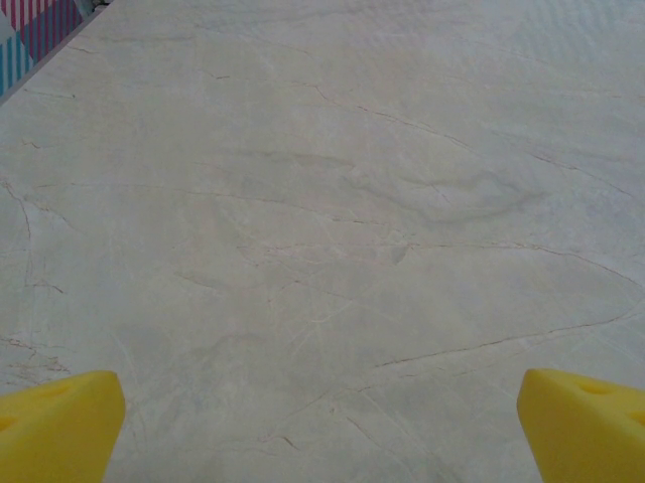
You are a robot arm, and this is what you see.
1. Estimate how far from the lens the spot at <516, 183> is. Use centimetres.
20.2
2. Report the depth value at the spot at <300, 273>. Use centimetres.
17.3
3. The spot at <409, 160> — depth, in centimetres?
21.4
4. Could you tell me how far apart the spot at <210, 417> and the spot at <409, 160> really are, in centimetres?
15.7
